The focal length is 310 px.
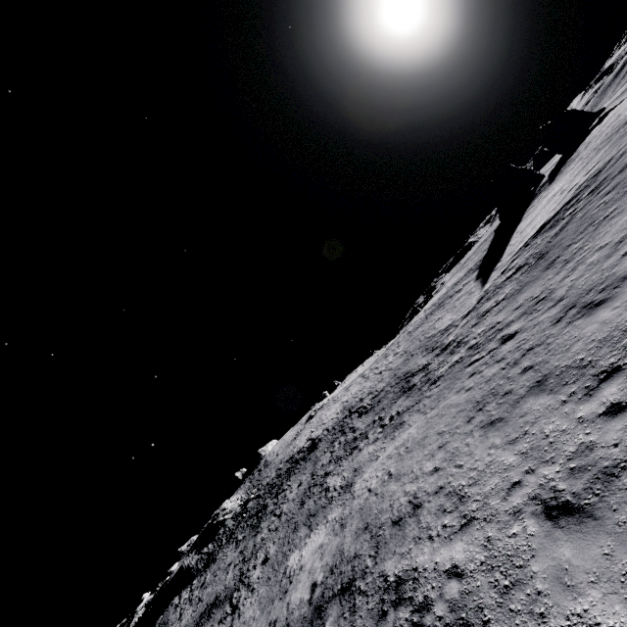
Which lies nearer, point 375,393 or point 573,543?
point 573,543

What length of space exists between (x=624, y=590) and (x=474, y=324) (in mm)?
16853

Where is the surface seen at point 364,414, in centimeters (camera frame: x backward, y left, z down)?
(-2889, -474, 934)

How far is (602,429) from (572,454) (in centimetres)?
63

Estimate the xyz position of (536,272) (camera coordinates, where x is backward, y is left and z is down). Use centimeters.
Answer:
(-1486, -1056, -193)

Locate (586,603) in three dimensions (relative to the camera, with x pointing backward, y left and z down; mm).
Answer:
(-3650, -3177, 3382)

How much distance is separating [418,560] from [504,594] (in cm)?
296

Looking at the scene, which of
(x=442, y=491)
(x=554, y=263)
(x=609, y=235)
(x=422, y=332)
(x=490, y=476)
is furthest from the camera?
(x=422, y=332)

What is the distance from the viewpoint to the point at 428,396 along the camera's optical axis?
55.2ft

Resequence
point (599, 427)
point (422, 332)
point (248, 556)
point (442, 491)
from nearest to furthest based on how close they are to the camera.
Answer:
point (599, 427), point (442, 491), point (248, 556), point (422, 332)

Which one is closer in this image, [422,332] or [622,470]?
[622,470]

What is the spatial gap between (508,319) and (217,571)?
1523 inches

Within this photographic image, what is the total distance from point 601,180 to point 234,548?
145 ft

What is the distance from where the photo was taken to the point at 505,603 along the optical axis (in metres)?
4.55

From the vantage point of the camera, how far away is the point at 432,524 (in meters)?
7.82

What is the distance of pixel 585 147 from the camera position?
2891 cm

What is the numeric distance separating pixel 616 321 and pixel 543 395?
2233 millimetres

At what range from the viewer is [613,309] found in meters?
7.41

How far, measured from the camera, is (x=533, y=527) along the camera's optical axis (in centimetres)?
507

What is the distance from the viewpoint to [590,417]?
564cm

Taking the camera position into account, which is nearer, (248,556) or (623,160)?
(623,160)

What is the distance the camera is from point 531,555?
4.72 meters

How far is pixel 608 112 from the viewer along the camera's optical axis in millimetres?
45250
